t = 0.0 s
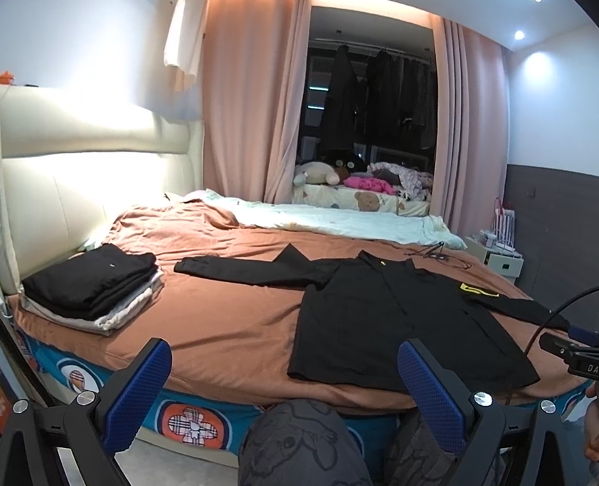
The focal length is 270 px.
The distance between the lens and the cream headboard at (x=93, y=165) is 79 cm.
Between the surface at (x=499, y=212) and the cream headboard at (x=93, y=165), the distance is 260 cm.
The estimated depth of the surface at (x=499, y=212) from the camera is 178 cm.
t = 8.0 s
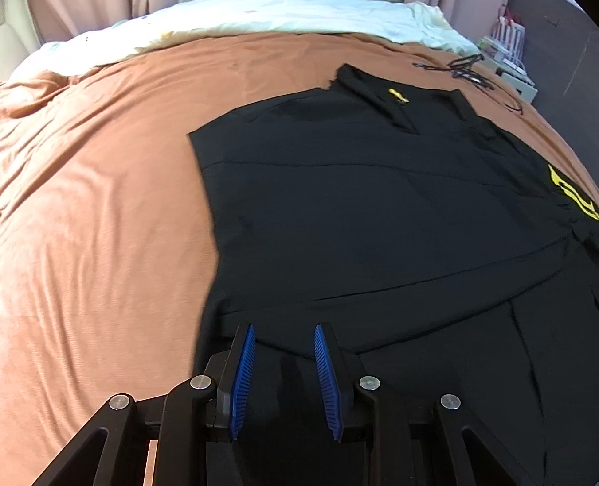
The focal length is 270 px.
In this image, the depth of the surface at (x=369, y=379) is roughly 7 cm.
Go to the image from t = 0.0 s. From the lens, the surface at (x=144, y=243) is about 84 cm away.
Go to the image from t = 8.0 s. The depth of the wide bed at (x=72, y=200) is 23 cm.
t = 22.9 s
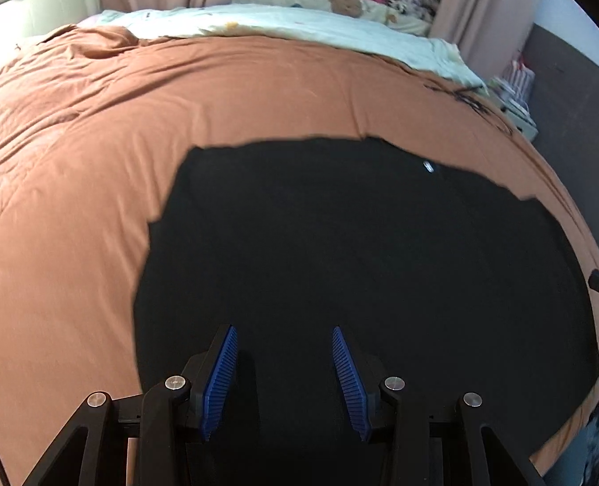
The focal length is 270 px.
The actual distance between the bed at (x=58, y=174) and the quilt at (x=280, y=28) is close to 72 cm.
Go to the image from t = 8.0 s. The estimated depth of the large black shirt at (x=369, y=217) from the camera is 21 cm.
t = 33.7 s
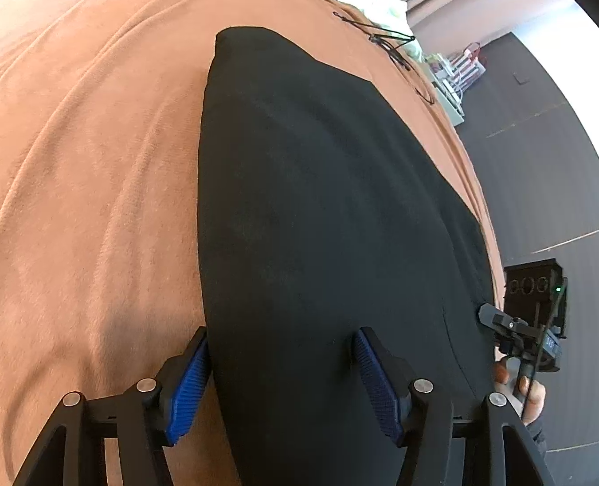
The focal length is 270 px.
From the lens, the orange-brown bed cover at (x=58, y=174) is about 8 cm away.
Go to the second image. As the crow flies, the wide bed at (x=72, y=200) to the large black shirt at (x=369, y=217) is 32 cm.
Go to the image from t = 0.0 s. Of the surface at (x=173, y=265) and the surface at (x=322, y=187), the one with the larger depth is the surface at (x=322, y=187).
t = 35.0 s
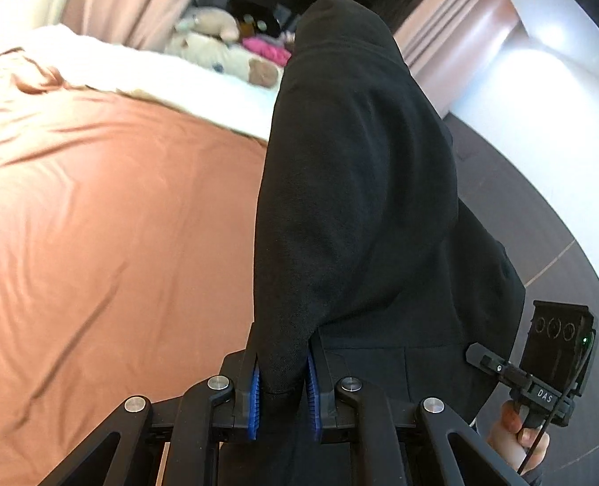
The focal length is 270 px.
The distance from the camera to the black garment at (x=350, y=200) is 10 cm.
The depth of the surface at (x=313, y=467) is 14 cm.
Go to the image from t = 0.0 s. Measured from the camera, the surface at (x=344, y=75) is 208 cm away.
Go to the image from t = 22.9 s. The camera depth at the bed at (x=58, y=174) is 23 cm.
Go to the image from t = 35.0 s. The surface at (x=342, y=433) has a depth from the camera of 6 cm.
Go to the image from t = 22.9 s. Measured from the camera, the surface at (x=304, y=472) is 11 cm away.
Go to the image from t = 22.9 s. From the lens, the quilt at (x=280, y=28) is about 62 cm away.
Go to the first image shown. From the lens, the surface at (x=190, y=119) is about 166 cm away.
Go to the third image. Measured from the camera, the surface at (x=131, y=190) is 23 cm away.
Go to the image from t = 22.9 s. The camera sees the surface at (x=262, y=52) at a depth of 54 cm.
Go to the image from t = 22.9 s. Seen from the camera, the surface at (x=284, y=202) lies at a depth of 23 cm.
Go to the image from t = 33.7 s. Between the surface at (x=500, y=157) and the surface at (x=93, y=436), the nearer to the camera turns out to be the surface at (x=93, y=436).
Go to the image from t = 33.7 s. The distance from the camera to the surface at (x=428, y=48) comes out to 115 cm.
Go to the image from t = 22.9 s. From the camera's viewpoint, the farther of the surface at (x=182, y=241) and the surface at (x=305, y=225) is the surface at (x=305, y=225).
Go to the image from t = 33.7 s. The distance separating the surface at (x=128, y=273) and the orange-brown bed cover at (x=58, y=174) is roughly 6 cm.
